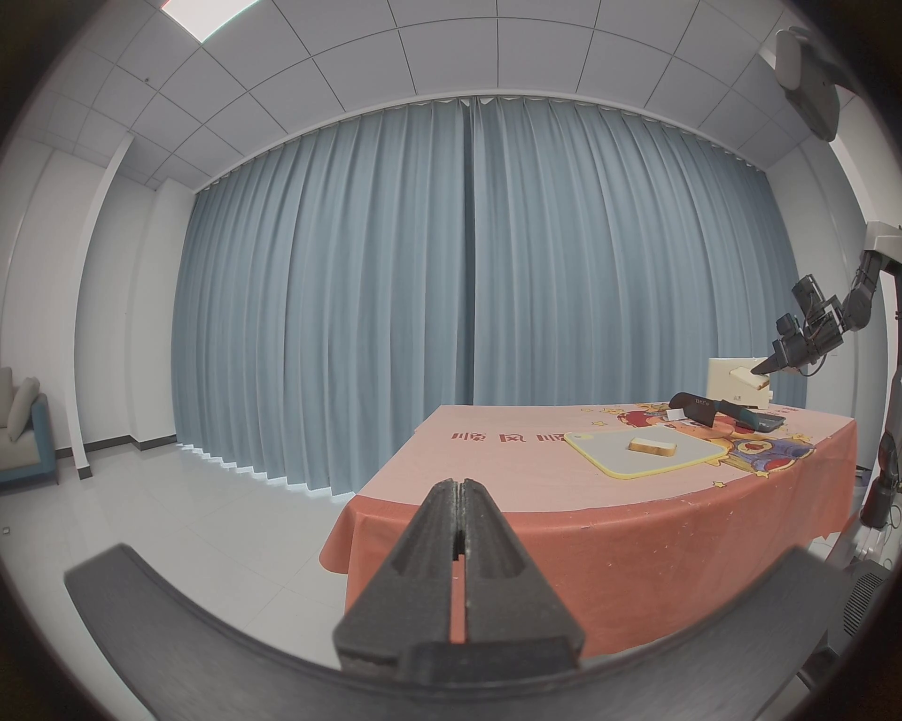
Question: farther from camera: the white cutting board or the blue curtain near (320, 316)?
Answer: blue curtain

